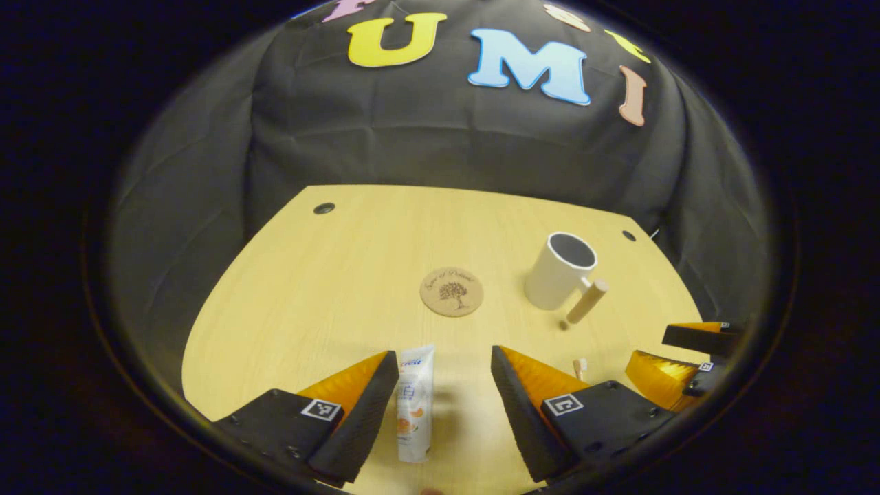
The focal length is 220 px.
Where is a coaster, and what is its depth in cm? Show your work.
Location: (450, 289)
Edge pixels: (420, 292), (482, 292)
Size in pixels = 482 - 420 = 62 px
Actual size ≈ 10.1 cm
Distance from the camera = focal length · actual size / size in pixels = 220 · 10.1 / 62 = 35.8 cm
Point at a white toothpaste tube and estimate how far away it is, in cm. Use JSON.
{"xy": [416, 366], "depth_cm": 19.9}
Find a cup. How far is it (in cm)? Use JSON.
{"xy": [566, 265], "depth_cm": 25.5}
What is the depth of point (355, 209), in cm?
53.0
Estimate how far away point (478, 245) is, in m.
0.445
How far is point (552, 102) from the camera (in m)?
0.478
